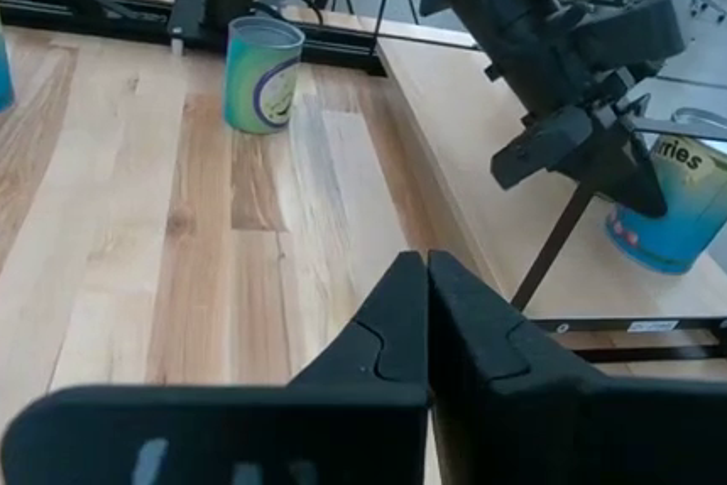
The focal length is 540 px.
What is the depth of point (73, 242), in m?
0.350
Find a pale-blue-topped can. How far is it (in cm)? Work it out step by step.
Pixel: (264, 38)
Opposite edges: (258, 133), (267, 18)
Span in the image = sqrt((267 - 258)**2 + (133 - 18)**2) = 115 px
Physical span ~ 10.4 cm
Distance from the camera = focal length * physical span / span in the image = 540 * 10.4 / 115 = 48.8 cm
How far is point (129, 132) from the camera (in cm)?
45.7
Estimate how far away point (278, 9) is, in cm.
68.1
